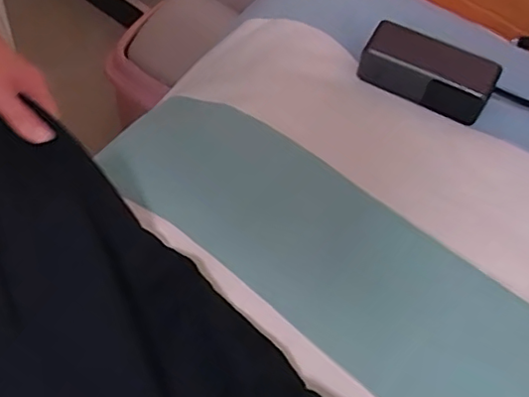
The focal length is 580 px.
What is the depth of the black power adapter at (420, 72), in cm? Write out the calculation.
Endpoints: (365, 44), (489, 98)
True size ≈ 14.3 cm
Size in the image = √((489 - 365)² + (98 - 44)²) = 135 px
Depth = focal length × true size / size in the image = 580 × 14.3 / 135 = 61.4 cm
